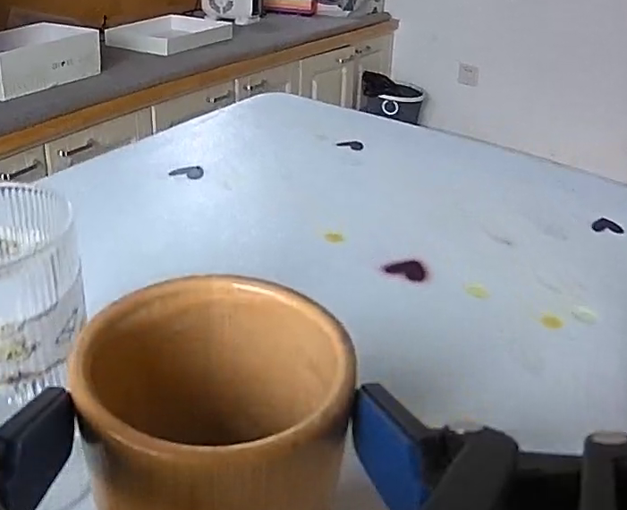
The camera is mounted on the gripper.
Query: Tell me the distance from the viewpoint to the wooden cup near (x=212, y=418). (in inches) Leave out the unit.
Result: 6.9
Query: Taking depth into account, what's the distance between the counter near (x=72, y=95) and the wooden cup near (x=212, y=418), in inches? Leave out the unit.
Result: 56.7
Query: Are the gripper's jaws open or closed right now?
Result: Partly open, around an object
Query: dist the white table near (x=471, y=239) to point (x=403, y=115), in inches? Leave out the unit.
Result: 85.3
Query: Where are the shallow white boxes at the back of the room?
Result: They are on the grey countertop above the cabinets.
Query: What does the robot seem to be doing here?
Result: It seems to be grasping a brown wooden-looking cup at the table.
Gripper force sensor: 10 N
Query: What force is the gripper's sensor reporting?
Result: The gripper force sensor reports 10 N.
